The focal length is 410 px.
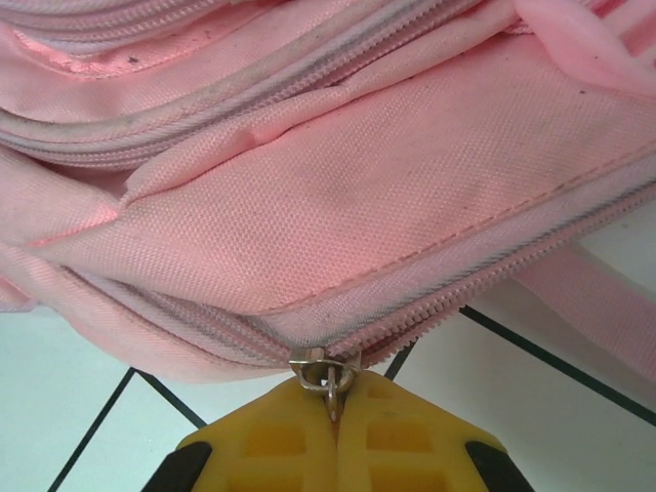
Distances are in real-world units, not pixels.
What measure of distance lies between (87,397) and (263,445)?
15.9 centimetres

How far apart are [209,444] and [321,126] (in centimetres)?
7.8

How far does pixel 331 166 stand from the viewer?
0.334ft

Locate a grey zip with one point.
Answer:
(482, 272)

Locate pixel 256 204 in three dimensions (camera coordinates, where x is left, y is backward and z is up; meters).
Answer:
(0.017, -0.097, 0.011)

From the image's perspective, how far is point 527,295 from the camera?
0.497ft

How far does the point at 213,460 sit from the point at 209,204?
0.059 meters

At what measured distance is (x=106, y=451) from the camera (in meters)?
0.179

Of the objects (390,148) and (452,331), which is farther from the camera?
(452,331)

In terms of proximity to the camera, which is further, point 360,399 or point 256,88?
point 256,88

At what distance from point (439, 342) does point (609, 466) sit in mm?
66

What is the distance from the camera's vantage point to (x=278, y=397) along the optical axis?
0.078 m

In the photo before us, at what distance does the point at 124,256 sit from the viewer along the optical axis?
0.098m

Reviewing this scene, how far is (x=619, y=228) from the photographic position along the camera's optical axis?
0.141 m

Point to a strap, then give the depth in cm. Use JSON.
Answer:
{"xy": [606, 309], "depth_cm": 14.1}

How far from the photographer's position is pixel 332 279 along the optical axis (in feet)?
0.297

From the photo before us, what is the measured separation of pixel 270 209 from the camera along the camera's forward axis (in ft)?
0.315

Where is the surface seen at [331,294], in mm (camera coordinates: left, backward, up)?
(-1, -89, -10)
